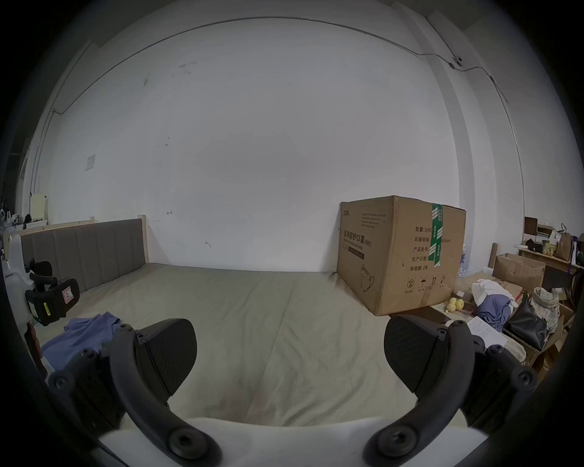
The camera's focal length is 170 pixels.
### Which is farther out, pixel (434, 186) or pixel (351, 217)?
Pixel (434, 186).

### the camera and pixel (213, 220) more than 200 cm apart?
No.

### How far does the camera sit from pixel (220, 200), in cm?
110.1 cm.

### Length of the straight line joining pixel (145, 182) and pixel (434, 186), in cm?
250.1 cm.

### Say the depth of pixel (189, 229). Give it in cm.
110.5 cm.

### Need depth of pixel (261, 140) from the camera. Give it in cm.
107.0 cm.

